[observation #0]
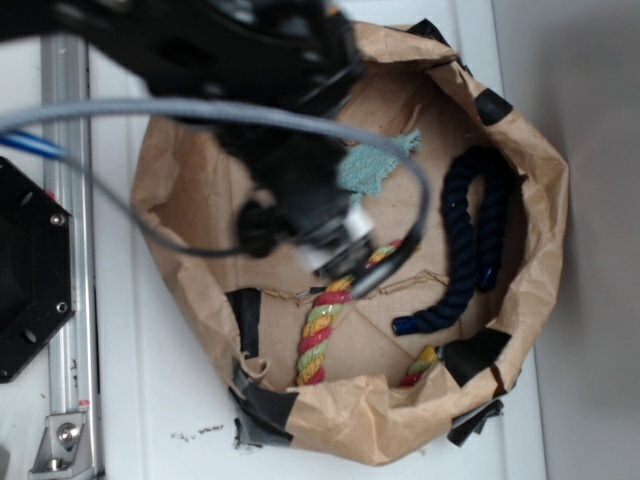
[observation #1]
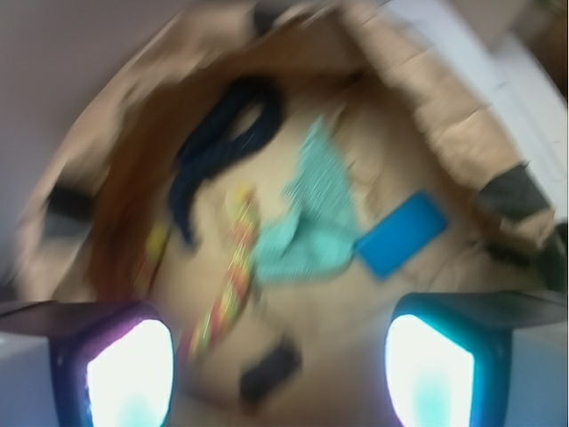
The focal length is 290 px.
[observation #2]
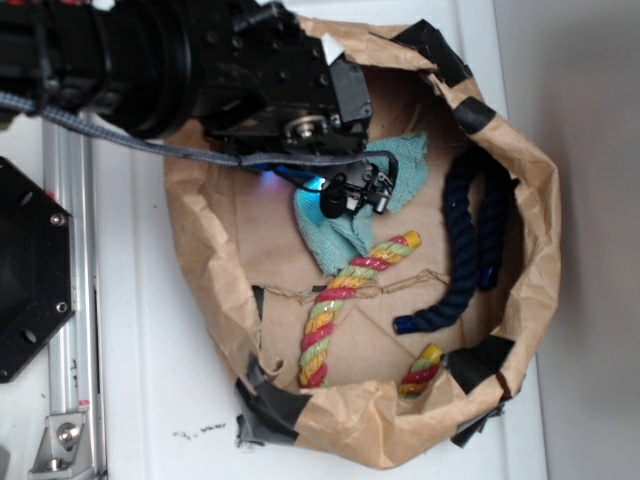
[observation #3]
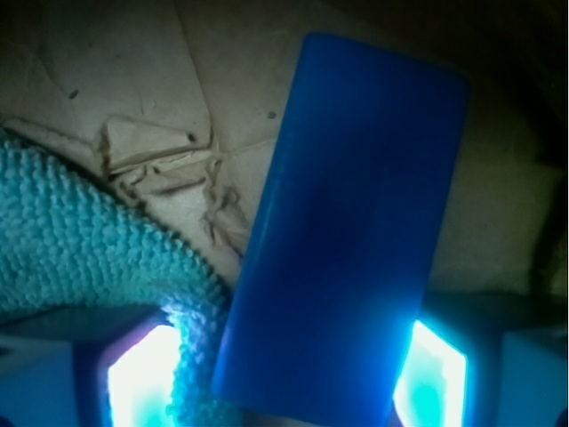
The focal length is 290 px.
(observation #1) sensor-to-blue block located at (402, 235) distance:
20 cm
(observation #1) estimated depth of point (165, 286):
21 cm
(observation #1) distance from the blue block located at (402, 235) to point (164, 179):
17 cm
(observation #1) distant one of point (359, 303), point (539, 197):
point (359, 303)
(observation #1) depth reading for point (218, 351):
20 cm
